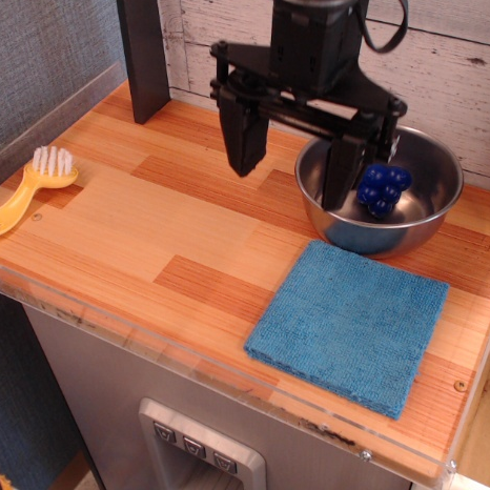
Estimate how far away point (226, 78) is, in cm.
32.7
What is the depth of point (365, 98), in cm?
29.3
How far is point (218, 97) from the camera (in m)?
0.33
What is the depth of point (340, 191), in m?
0.32
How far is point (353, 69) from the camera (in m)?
0.31
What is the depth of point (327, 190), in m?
0.32
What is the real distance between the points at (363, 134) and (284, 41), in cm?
5.5
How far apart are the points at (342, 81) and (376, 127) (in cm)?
2.7
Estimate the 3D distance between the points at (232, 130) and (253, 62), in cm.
3.7
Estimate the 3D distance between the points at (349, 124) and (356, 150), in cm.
1.9
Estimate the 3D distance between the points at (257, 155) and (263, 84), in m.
0.04
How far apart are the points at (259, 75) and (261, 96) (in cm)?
1.9
